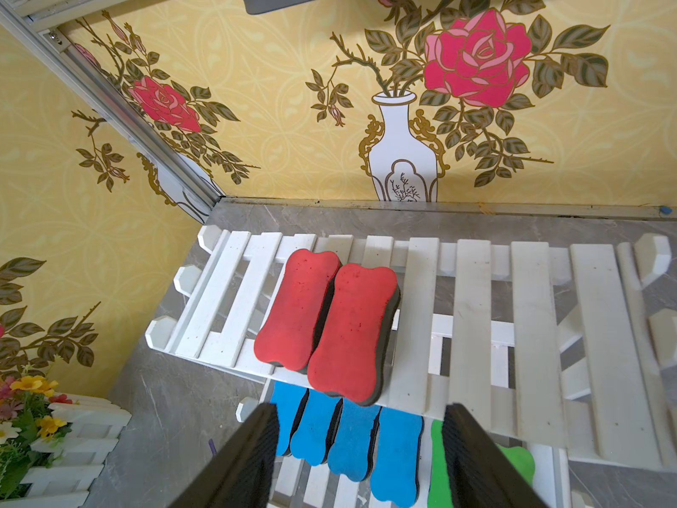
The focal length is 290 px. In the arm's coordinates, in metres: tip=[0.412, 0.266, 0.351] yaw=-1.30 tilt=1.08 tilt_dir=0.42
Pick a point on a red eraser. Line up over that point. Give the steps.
Red eraser: pixel (288, 337)
Going straight down, the gripper lands at: (414, 445)
Error right in the picture ≈ -0.048 m
Error up in the picture ≈ 0.041 m
Picture right, in the arm's axes = (cos(yaw), sin(yaw)) = (cos(-1.30), sin(-1.30)) = (0.267, -0.964)
Picture up, in the arm's axes = (-sin(yaw), cos(yaw)) = (0.964, 0.267)
Move = error right · picture right + error up · picture up = -0.048 · (0.267, -0.964) + 0.041 · (0.964, 0.267) = (0.027, 0.057) m
Target = tip + move = (0.412, 0.266) + (0.027, 0.057) = (0.439, 0.323) m
Length of the move = √(0.027² + 0.057²) = 0.063 m
Lined up before the move (within 0.02 m)? 0.063 ≥ 0.02, so no
